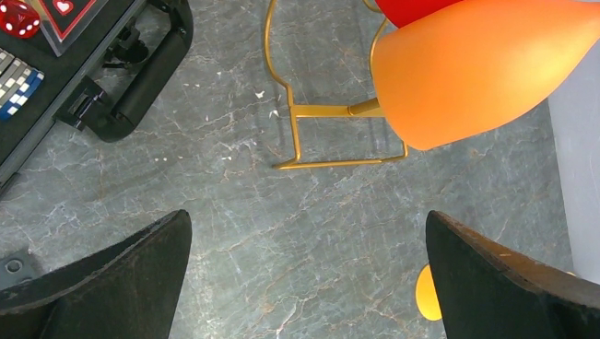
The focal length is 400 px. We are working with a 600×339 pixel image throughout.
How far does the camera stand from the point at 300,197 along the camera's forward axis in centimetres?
42.8

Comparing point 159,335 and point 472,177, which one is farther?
point 472,177

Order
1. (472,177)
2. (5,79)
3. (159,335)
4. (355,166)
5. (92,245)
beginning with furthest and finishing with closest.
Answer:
(472,177), (355,166), (92,245), (5,79), (159,335)

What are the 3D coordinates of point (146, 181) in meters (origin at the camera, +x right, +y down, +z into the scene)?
(-0.133, 0.011, 0.350)

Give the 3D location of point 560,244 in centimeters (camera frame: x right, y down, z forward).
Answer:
(47.6, 13.7, 70.2)

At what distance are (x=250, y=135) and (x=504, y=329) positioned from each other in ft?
1.115

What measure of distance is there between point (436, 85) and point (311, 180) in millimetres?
235

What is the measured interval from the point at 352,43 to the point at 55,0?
0.317m

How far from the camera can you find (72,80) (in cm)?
27.5

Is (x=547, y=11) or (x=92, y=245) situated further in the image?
(x=92, y=245)

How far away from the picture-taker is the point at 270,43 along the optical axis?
1.407 ft

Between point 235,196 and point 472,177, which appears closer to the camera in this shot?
point 235,196

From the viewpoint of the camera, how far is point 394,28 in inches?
20.81

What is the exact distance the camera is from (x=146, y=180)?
350 mm

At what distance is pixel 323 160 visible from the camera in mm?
448

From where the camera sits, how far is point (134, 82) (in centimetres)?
33.2

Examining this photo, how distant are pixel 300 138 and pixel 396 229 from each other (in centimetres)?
17.3

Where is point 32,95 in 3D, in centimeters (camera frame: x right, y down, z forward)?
(-17.3, -4.8, 26.3)

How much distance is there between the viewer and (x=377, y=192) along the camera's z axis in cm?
48.5

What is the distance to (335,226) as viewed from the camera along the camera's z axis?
448mm

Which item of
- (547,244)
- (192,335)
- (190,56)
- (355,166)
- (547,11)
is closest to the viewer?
(547,11)

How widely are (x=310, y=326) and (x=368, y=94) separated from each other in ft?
0.920

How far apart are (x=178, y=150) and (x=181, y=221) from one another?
23.9 cm
